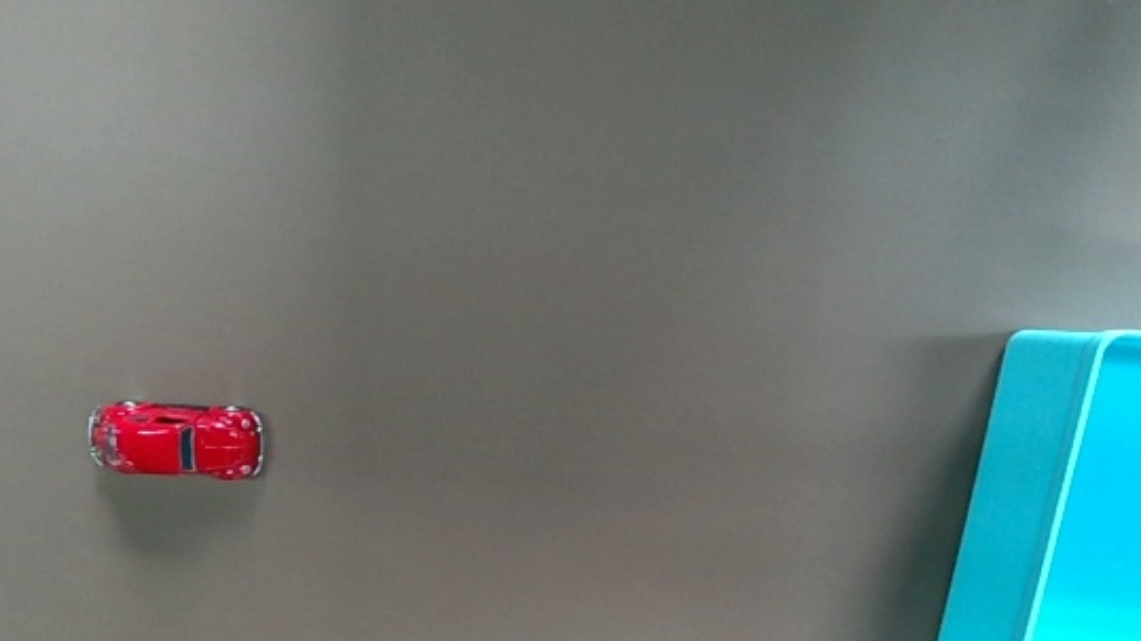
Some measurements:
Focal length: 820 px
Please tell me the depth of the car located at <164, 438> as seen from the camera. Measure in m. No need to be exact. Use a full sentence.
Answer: The estimated depth of the car located at <164, 438> from the camera is 0.47 m.
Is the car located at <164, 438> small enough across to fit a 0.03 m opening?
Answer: no
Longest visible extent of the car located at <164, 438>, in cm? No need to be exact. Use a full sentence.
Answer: The actual length of the car located at <164, 438> is close to 11 cm.
